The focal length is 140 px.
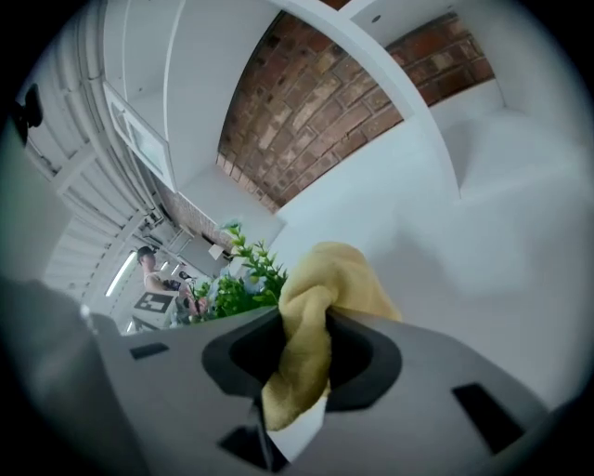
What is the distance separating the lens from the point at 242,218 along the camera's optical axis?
0.666 metres

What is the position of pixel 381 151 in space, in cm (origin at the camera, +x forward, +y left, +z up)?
(31.1, -21.5, 22.7)

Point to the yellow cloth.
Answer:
(320, 289)

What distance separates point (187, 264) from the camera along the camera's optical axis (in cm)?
206.1

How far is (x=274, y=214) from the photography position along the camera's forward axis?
0.782 meters

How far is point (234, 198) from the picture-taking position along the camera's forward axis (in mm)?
662

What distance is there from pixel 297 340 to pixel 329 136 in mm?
534

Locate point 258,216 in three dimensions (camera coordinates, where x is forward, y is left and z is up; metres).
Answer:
(0.723, 0.228, 0.106)

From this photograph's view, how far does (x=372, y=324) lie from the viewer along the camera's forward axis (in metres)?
0.065

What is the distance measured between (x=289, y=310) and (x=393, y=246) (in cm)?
18.1

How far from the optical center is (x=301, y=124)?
41.2cm

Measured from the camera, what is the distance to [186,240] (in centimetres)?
271.6

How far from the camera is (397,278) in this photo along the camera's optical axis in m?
0.160

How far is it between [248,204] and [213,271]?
7.048 ft

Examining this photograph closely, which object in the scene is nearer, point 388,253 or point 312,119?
point 388,253

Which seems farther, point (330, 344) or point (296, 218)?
point (296, 218)

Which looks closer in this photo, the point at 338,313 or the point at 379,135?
the point at 338,313

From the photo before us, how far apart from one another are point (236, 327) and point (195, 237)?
9.708 feet
